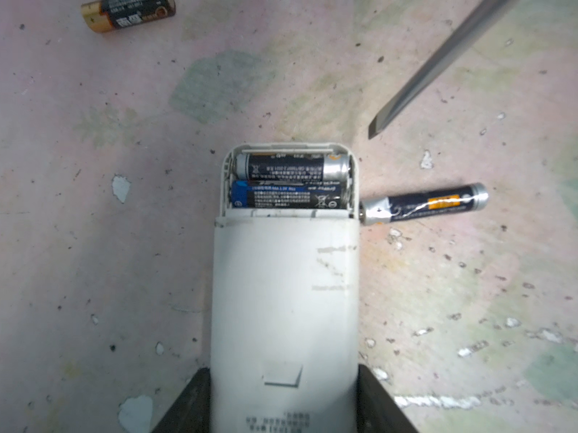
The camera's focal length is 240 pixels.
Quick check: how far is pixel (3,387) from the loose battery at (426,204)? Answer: 215 millimetres.
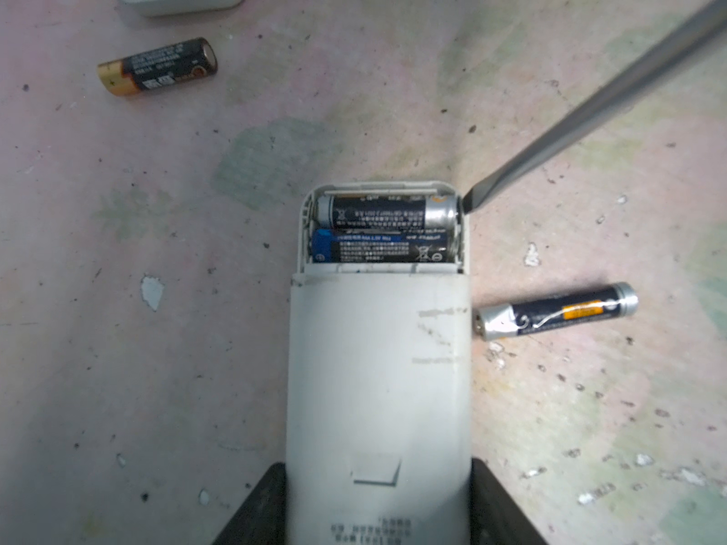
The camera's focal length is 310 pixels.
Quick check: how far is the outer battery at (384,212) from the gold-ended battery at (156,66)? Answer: 103 millimetres.
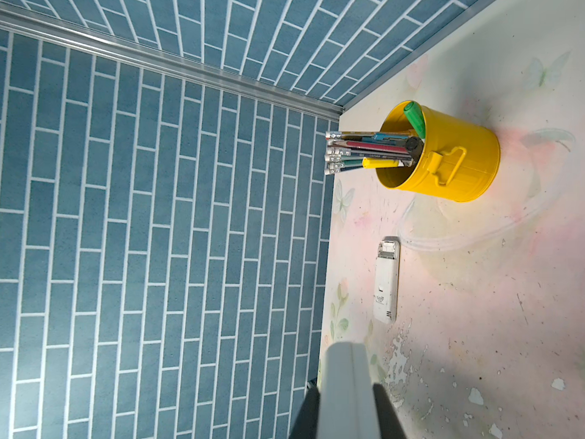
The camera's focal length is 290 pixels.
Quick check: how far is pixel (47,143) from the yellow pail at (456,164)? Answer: 764 millimetres.
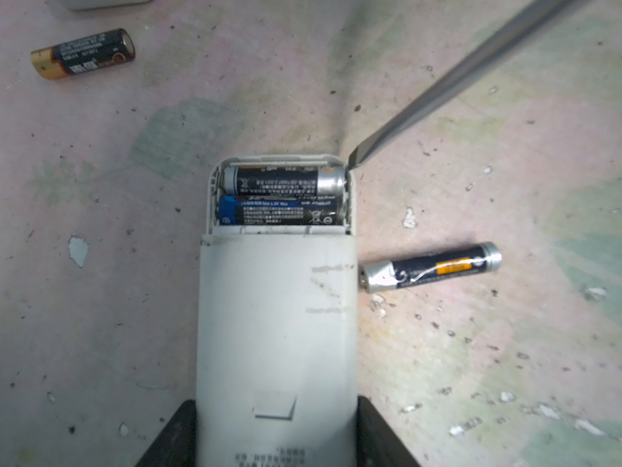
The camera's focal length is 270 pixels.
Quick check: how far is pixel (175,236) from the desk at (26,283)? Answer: 74 millimetres.
